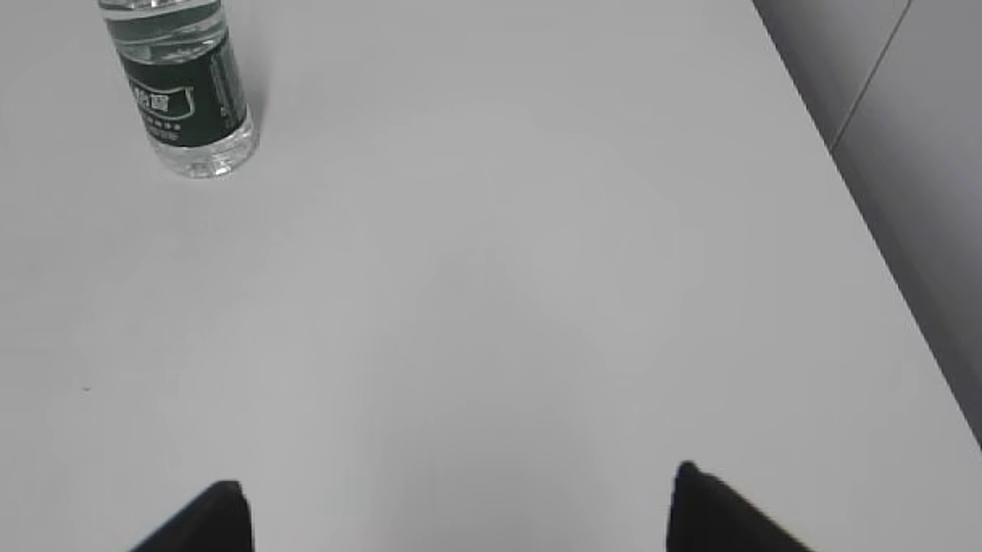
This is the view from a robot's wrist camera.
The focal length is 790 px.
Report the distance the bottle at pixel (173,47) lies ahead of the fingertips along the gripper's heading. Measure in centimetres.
33.3

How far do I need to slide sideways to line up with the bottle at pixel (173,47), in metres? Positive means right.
-0.138

